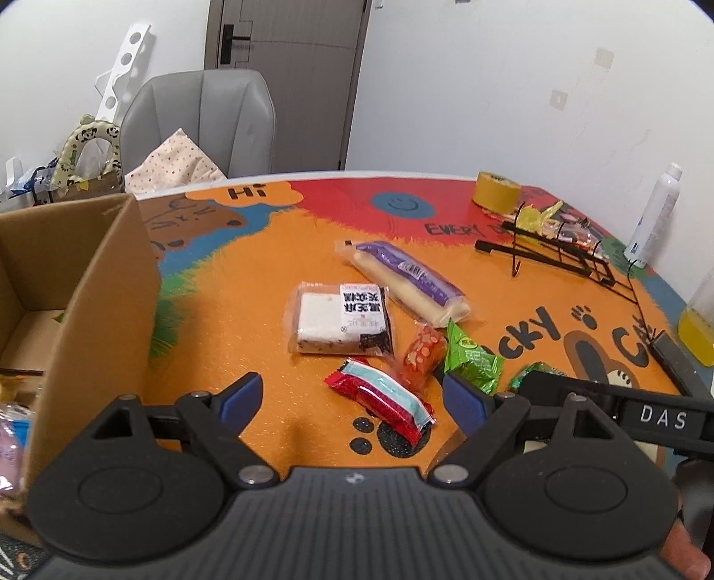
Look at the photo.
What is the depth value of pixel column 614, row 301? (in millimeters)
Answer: ~370mm
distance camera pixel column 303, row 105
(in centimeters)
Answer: ~168.9cm
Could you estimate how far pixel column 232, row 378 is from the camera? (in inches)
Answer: ~8.3in
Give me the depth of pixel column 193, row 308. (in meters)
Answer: ~0.254m
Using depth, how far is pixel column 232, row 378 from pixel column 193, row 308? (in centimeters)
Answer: ~8.1cm
